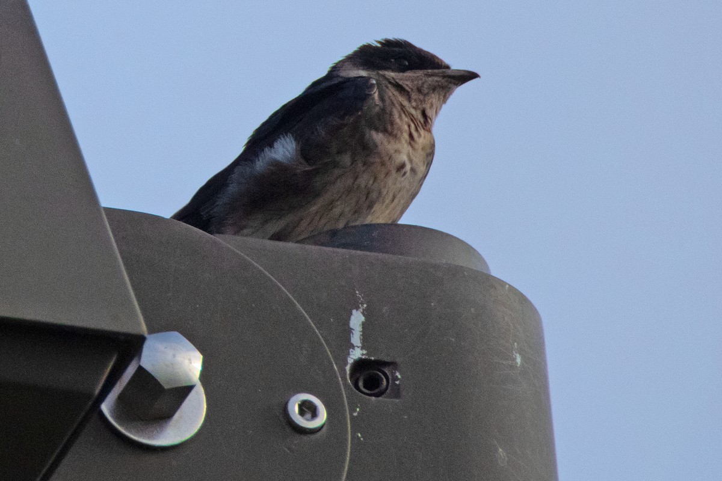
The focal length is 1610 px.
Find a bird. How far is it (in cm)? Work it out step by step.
Location: (336, 148)
Edges: (210, 233), (470, 71)
Span in pixels = √((470 - 210)² + (233 - 71)²) = 306 px
True span ≈ 11.5 cm
Depth = focal length · true span / span in pixels = 1610 · 11.5 / 306 = 60.5 cm
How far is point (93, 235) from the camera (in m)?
0.291
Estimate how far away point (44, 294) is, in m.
0.286
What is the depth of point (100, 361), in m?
0.288
